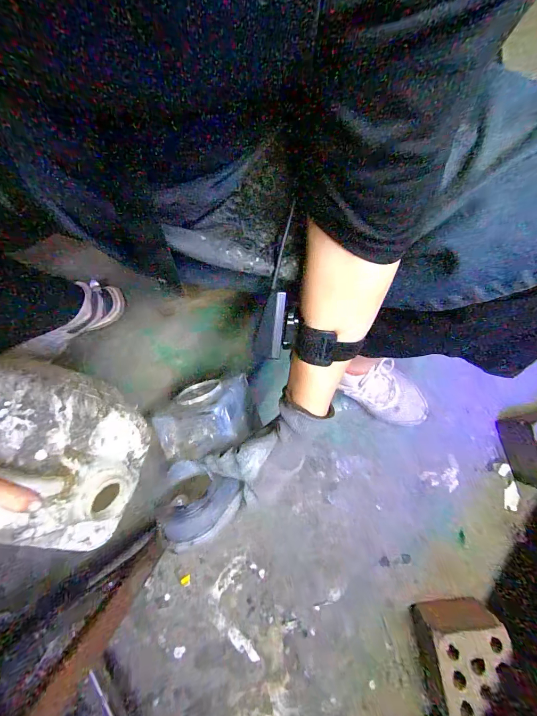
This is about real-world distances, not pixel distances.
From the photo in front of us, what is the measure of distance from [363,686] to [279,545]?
237mm

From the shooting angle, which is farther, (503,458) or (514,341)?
(503,458)

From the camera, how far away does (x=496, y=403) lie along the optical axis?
626mm

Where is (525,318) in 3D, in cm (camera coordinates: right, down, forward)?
(24.8, -4.0, 31.4)

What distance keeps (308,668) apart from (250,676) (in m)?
0.10

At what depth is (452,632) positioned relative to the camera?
1.738 ft

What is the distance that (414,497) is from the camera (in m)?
0.61

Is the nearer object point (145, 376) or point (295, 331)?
point (295, 331)

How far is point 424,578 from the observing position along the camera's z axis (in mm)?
575

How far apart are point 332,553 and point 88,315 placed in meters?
0.61

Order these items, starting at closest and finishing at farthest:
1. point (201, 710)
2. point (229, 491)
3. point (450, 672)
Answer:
point (229, 491) < point (450, 672) < point (201, 710)

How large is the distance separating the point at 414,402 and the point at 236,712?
571 mm

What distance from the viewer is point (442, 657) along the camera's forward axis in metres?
0.50

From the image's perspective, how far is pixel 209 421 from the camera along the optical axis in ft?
1.26

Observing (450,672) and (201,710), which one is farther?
(201,710)

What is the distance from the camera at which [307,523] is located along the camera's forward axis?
590 millimetres

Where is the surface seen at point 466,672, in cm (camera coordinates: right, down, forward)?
(27.4, 43.1, 48.2)

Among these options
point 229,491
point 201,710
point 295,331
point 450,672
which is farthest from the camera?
point 201,710

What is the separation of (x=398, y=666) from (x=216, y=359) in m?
0.58

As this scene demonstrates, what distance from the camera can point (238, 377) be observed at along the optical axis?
0.46 metres

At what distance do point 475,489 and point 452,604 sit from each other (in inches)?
7.27

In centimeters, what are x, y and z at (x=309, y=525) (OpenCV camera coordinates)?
(7.1, 29.1, 59.0)

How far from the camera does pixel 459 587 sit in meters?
0.57
